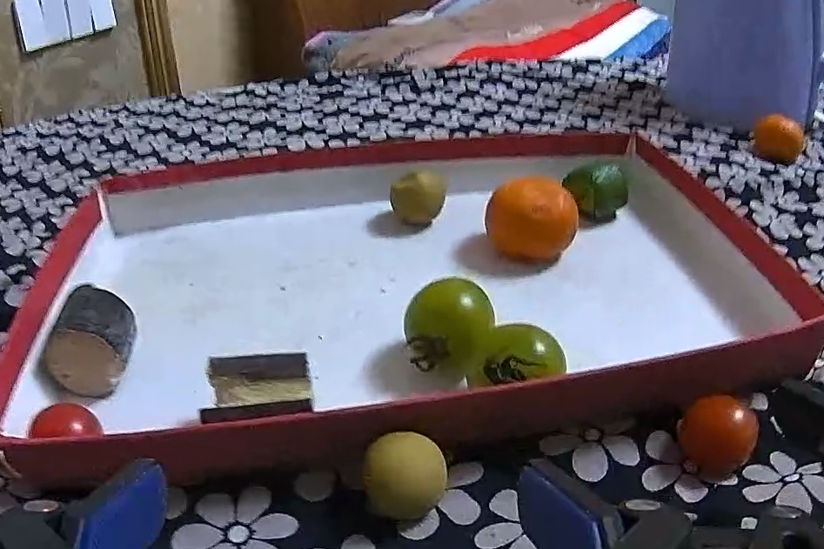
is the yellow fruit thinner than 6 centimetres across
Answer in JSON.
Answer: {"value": true}
